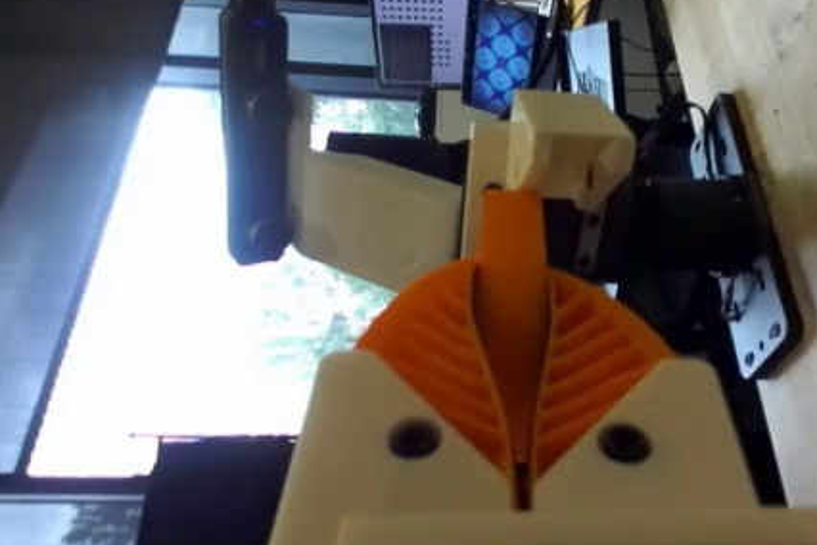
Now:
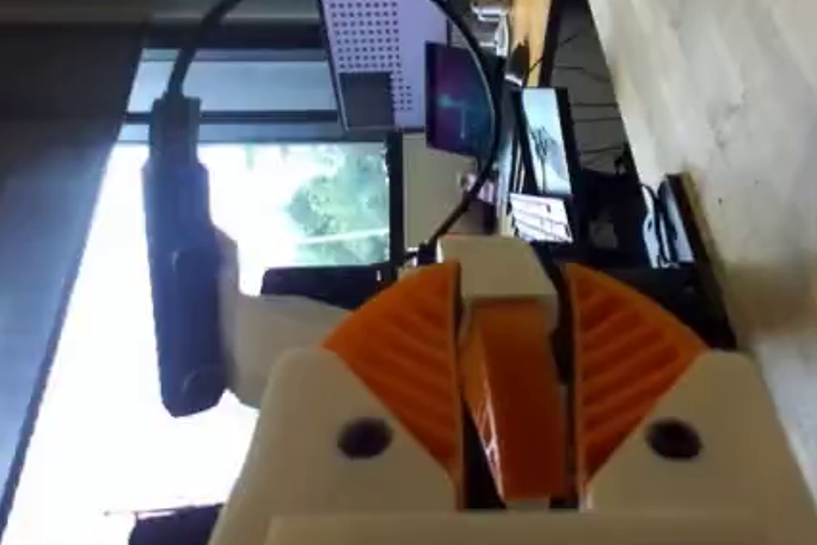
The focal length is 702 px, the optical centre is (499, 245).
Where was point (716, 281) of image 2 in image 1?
[764, 192]
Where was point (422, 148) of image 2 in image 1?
[457, 105]
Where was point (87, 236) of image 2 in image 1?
[123, 173]
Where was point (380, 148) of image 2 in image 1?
[414, 107]
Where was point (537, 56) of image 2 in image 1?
[582, 13]
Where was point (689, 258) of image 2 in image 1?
[738, 171]
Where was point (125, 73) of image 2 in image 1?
[168, 16]
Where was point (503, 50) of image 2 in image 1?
[546, 10]
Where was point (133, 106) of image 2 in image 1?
[173, 49]
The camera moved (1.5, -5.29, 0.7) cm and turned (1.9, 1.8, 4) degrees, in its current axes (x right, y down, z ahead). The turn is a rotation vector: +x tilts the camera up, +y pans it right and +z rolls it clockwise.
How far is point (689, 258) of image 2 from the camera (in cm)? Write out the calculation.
Same point in image 1: (738, 171)
Lens distortion: small
Corrected for the turn = (738, 171) rotated by (-1.9, -1.8, -4) degrees = (708, 180)
Disparity in y = 180 - 258 = -78 px
Pixels from centre = 180 - 245 = -65 px
Depth = (focal length * move down - pixels from centre * move ahead) / disparity = (702 * (-5.29) - (-65) * 0.7) / (-78) = (-3713.58 - (-45.5)) / (-78) = -3668.08 / (-78) = 47.0 cm
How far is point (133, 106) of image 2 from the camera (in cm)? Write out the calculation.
Same point in image 1: (173, 49)
Lens distortion: small
Corrected for the turn = (173, 49) rotated by (-1.9, -1.8, -4) degrees = (136, 95)
Disparity in y = 95 - 106 = -11 px
Pixels from centre = 95 - 245 = -150 px
Depth = (focal length * move down - pixels from centre * move ahead) / disparity = (702 * (-5.29) - (-150) * 0.7) / (-11) = (-3713.58 - (-105)) / (-11) = -3608.58 / (-11) = 328.1 cm
